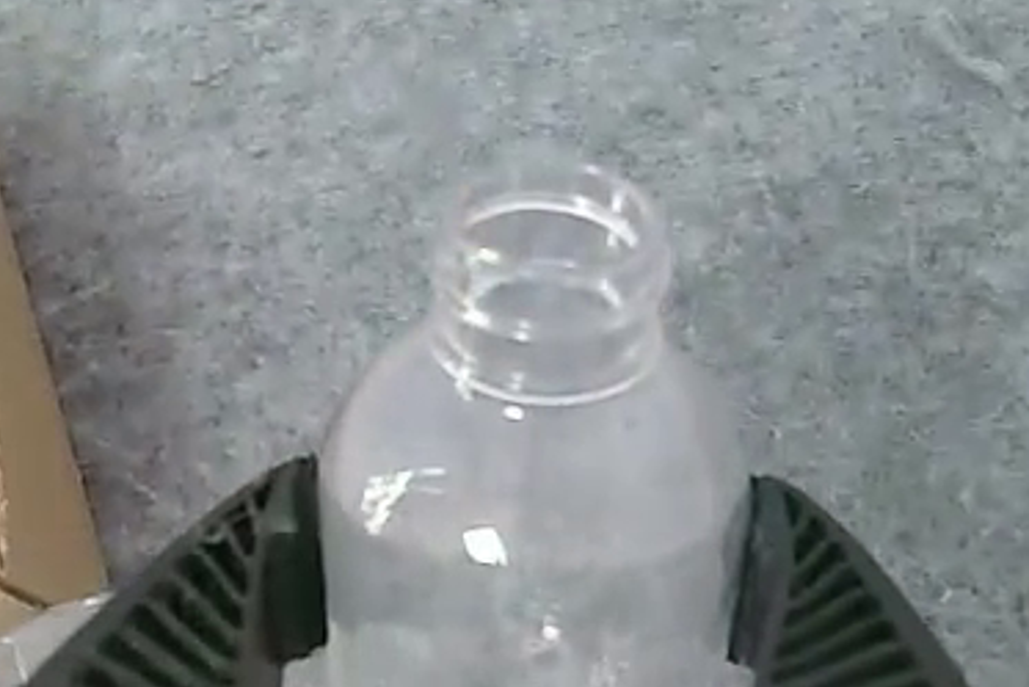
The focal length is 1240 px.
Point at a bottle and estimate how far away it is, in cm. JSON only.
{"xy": [536, 478], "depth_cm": 12.2}
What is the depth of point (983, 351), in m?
0.255
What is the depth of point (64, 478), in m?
0.268
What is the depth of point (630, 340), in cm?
12.2
